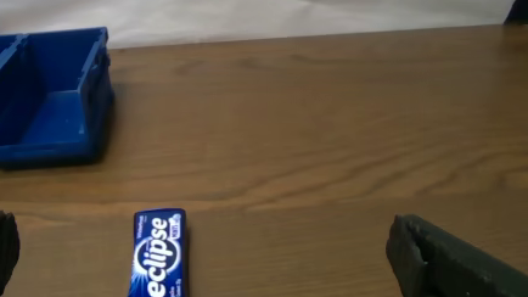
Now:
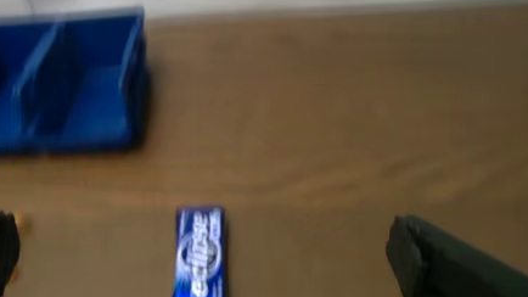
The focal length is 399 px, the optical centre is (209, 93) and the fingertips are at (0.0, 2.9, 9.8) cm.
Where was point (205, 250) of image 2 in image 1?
[163, 251]
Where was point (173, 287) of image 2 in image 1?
[128, 289]
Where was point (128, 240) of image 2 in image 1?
[83, 249]
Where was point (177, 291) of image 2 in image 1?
[132, 292]
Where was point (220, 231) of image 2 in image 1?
[180, 232]
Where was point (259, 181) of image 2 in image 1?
[221, 187]
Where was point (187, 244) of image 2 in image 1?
[145, 245]
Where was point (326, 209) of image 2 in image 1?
[289, 211]
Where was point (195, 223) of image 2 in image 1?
[153, 225]
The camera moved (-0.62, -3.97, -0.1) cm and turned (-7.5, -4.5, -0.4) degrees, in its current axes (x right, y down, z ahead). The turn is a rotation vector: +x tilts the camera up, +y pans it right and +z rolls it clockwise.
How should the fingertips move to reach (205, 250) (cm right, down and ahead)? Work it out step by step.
In image 1: (163, 251)
Lens distortion: small
Corrected for the turn = (163, 251) rotated by (7.5, 4.5, 0.4) degrees = (195, 192)
Shift in y = 192 − 250 = -58 px
Pixels from centre = 192 − 93 = 99 px
Depth = (focal length × move down − pixels from centre × move ahead) ÷ shift = (399 × (-3.97) − 99 × (-0.1)) ÷ (-58) = (-1584.03 − (-9.9)) ÷ (-58) = -1574.13 ÷ (-58) = 27.1 cm
Right of the camera = (x − centre x) × depth ÷ focal length = (205 − 209) × 27.1 ÷ 399 = -0.3 cm
Down from the camera = (y − centre y) × depth ÷ focal length = (250 − 93) × 27.1 ÷ 399 = 10.7 cm
Offset = (right, down, depth) − fingertips = (-0.3, 10.7, 27.1) − (0.0, 2.9, 9.8) = (-0.3, 7.8, 17.3) cm
If I closed now, would that point be between the fingertips? no
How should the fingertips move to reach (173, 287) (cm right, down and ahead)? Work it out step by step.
In image 1: (128, 289)
Lens distortion: small
Corrected for the turn = (128, 289) rotated by (7.5, 4.5, 0.4) degrees = (162, 225)
Shift in y = 225 − 287 = -62 px
Pixels from centre = 225 − 93 = 132 px
Depth = (focal length × move down − pixels from centre × move ahead) ÷ shift = (399 × (-3.97) − 132 × (-0.1)) ÷ (-62) = (-1584.03 − (-13.2)) ÷ (-62) = -1570.83 ÷ (-62) = 25.3 cm
Right of the camera ≈ -2.3 cm
Down from the camera ≈ 12.5 cm
Offset = (right, down, depth) − fingertips = (-2.3, 12.5, 25.3) − (0.0, 2.9, 9.8) = (-2.3, 9.6, 15.5) cm
If I closed now, would that point be between the fingertips? no
